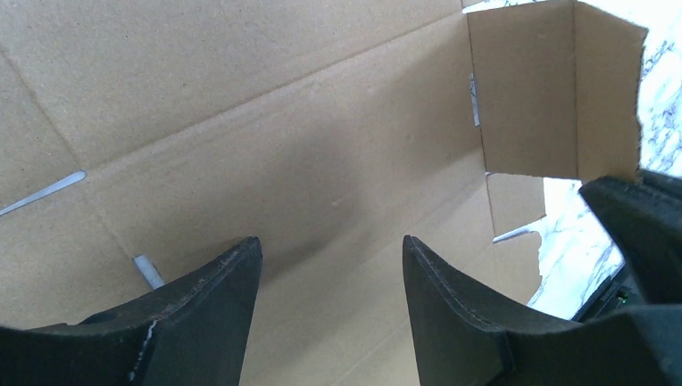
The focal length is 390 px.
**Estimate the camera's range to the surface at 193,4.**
123 mm

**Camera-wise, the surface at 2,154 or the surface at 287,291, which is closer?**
the surface at 2,154

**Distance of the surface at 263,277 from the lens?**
160 mm

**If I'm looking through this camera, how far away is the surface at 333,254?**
179 mm

